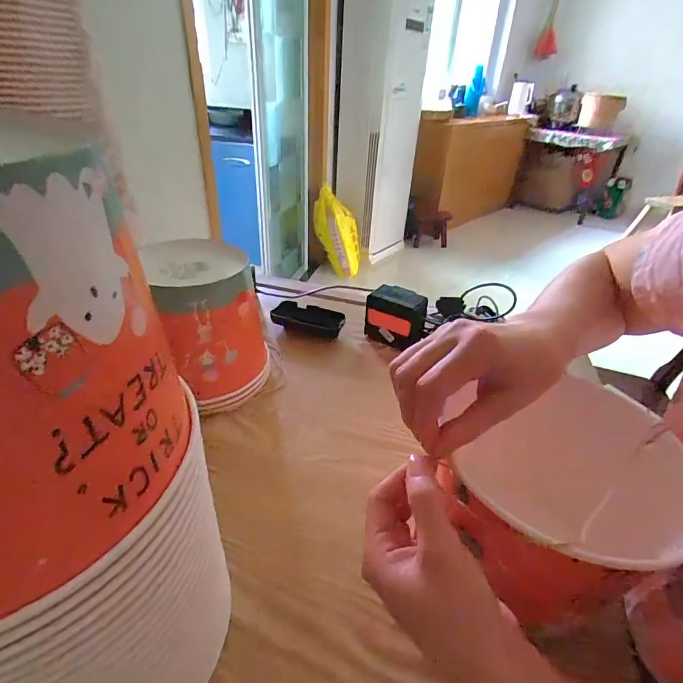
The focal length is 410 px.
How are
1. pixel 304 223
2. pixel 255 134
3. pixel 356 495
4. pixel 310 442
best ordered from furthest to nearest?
pixel 304 223 > pixel 255 134 > pixel 310 442 > pixel 356 495

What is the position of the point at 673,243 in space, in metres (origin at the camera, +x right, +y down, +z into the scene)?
(0.247, -0.073, 0.304)

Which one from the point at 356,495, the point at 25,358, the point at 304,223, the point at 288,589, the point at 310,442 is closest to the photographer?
the point at 25,358

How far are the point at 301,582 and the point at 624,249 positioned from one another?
1.337ft

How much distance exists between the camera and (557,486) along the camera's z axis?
0.307 metres

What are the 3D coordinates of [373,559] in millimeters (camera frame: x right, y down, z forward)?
(18, 123, 230)

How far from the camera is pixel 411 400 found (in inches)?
9.52

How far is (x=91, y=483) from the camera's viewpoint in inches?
5.48

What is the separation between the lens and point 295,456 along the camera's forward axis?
417 millimetres

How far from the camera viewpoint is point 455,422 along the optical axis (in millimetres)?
246

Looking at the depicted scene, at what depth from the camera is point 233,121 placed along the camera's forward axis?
255.1 centimetres

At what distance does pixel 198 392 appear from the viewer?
0.441 m

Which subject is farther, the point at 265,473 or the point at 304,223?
the point at 304,223

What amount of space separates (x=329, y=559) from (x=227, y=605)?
0.282 ft

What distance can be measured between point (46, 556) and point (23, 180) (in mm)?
118

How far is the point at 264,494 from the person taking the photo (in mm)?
379

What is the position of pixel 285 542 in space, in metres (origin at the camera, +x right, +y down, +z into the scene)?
(-0.047, 0.168, 0.340)

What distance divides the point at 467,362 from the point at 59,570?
0.208m

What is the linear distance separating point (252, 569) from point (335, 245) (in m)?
2.421

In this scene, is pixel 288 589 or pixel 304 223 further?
pixel 304 223

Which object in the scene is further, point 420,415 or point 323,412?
point 323,412

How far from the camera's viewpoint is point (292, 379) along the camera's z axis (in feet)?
1.711

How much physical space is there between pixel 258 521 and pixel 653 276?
380 mm
